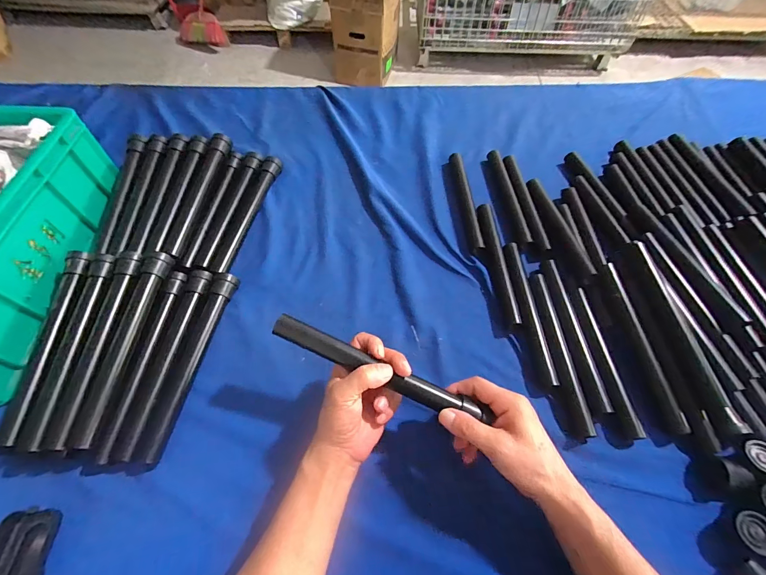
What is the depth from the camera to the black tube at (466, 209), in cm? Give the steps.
Edge pixels: (452, 154), (478, 252)
True size across the view ≈ 17.1 cm
Apparent size = √((478 - 452)² + (252 - 154)²) = 101 px
Focal length ≈ 350 px
Depth = focal length · true size / apparent size = 350 · 17.1 / 101 = 59.3 cm
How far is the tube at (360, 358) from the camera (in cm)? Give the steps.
Edge pixels: (274, 323), (492, 422)
True size across the view ≈ 25.4 cm
Apparent size = √((492 - 274)² + (422 - 323)²) = 239 px
Depth = focal length · true size / apparent size = 350 · 25.4 / 239 = 37.2 cm
